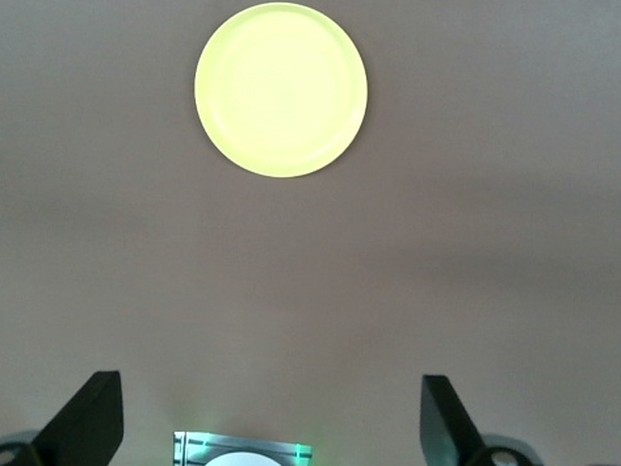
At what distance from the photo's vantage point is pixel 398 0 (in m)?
0.519

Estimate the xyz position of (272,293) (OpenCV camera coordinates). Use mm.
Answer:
(-48, 76, 650)

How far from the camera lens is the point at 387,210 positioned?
0.607 m

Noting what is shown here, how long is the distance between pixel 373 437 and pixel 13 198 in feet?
1.868

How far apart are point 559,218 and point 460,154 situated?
0.149 meters

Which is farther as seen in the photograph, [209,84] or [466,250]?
[466,250]

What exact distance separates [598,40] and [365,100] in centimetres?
25.7

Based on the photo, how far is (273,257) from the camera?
2.073 feet

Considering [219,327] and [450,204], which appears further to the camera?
[219,327]

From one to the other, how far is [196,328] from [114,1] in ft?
1.322

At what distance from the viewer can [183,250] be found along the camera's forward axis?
63.0 cm

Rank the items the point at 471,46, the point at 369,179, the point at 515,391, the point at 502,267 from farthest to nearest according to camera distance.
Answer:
the point at 515,391 → the point at 502,267 → the point at 369,179 → the point at 471,46

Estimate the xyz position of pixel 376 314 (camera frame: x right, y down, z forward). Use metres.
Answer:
(0.084, 0.104, 0.659)

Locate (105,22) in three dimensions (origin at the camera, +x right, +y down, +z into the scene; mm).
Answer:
(-221, -227, 532)

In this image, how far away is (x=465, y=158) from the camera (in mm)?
581

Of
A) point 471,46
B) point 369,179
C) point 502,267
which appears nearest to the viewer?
point 471,46

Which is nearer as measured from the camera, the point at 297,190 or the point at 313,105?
the point at 313,105

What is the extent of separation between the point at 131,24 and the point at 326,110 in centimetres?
22.9

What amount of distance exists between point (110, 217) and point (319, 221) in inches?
9.97

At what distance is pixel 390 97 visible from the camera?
1.829 feet

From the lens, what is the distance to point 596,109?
55.8 centimetres

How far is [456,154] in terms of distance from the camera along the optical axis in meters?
0.580

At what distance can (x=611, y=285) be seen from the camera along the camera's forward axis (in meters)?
0.638
